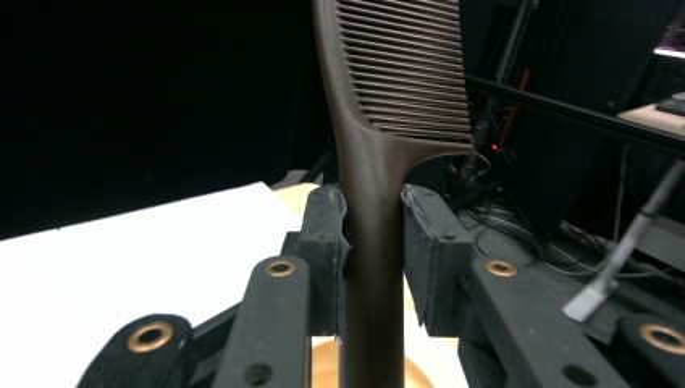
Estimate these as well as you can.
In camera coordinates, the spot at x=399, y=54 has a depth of 0.090 m.
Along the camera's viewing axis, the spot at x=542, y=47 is 1.528 m out.
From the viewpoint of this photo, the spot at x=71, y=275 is 0.323 m away.
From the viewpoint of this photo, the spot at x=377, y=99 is 0.087 m away.
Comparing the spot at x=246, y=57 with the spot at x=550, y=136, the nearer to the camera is the spot at x=246, y=57.
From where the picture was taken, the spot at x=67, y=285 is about 0.313 m away.
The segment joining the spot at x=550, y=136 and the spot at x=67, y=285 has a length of 1.617 m.
